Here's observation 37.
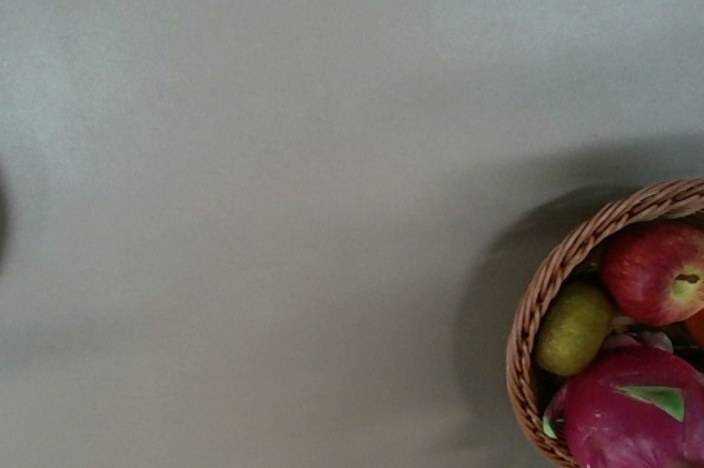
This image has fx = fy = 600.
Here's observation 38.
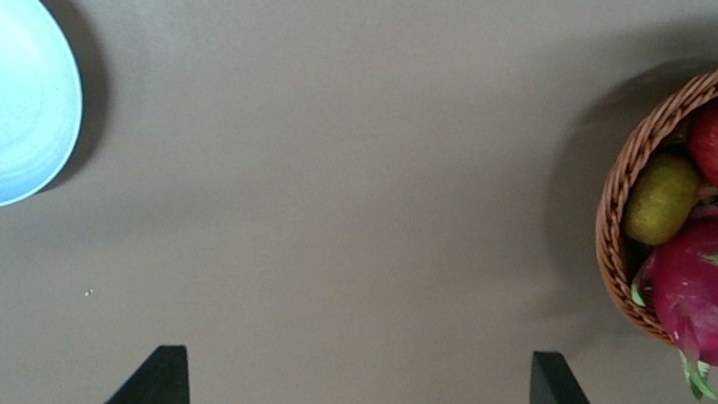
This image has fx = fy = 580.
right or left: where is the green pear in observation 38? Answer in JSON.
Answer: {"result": "right"}
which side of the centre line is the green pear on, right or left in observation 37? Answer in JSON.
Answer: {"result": "right"}
